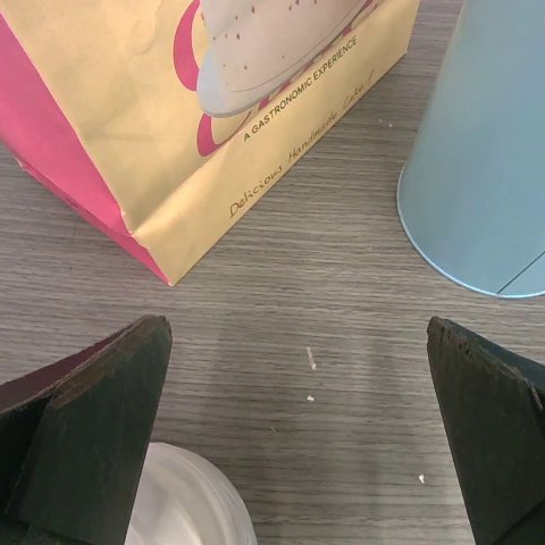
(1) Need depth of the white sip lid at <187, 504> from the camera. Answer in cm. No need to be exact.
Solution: about 13 cm
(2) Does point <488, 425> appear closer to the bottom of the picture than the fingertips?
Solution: yes
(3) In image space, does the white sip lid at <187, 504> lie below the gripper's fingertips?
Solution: yes
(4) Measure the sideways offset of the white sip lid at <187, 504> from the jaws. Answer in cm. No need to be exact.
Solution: left by 3 cm
